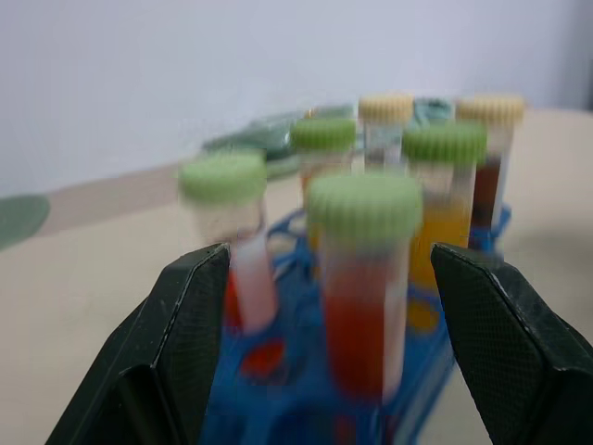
For this image, determine the depth of the spot at pixel (208,212). Measure in centimetres.
14.7 centimetres
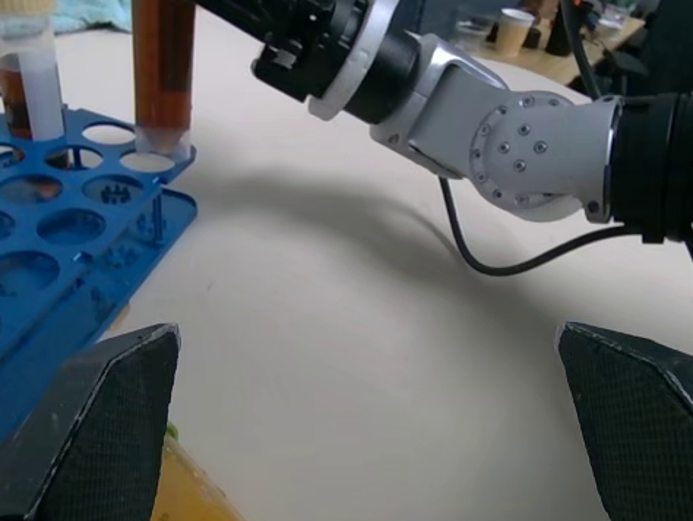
For this image, determine the depth of the spot at pixel (315,439). Measure in centimetres.
22.3 centimetres
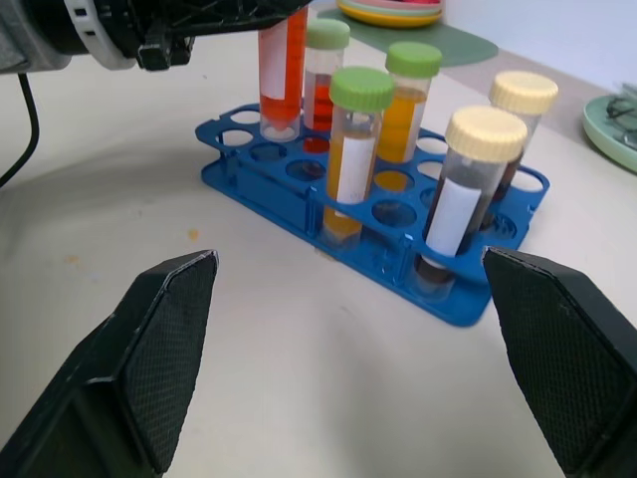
For this image, determine the depth of the spot at pixel (464,315). Measure in centimetres.
23.9 centimetres
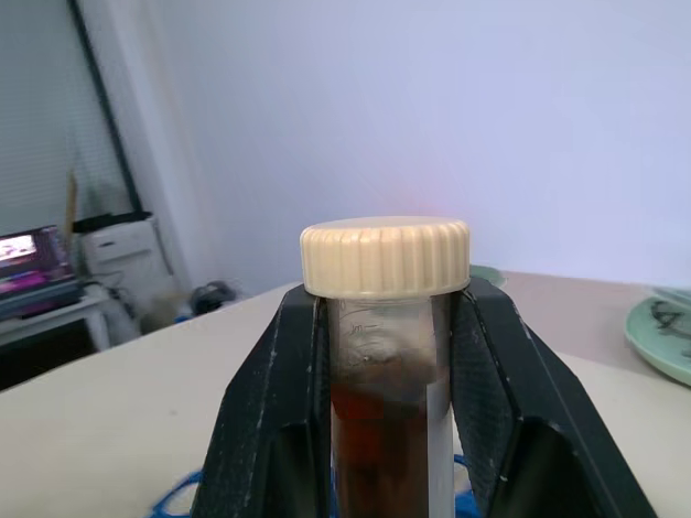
For this image, determine the depth of the spot at pixel (449,311). Measure in centimetres.
8.3 centimetres
